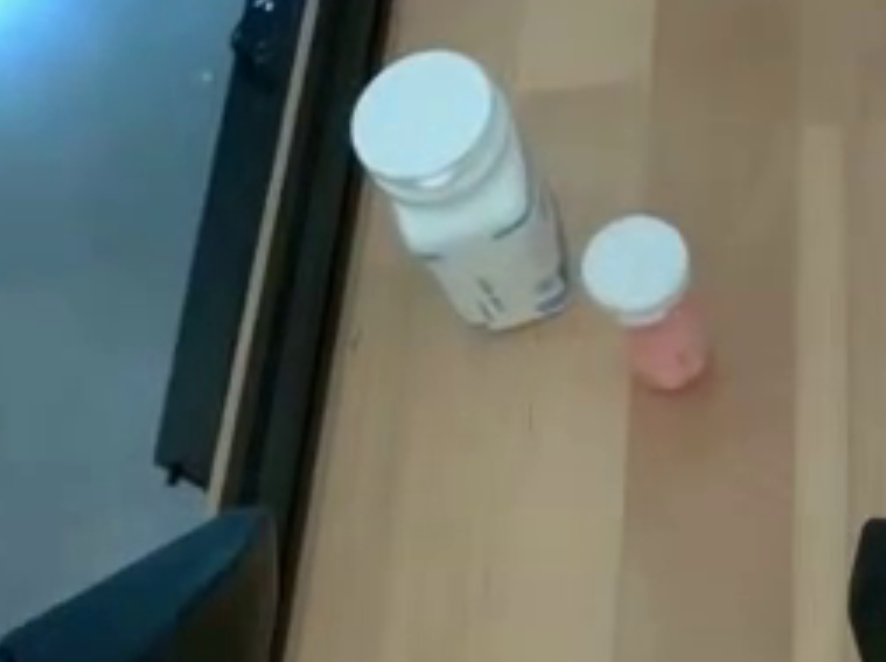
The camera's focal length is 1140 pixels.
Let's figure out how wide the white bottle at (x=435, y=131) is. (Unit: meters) Approx. 0.037 meters.
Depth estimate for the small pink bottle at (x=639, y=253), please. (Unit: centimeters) Approx. 28.2 centimeters.
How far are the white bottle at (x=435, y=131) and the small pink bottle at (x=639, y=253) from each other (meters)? Approx. 0.060 meters.
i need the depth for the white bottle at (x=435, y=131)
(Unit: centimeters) Approx. 28.9 centimeters.
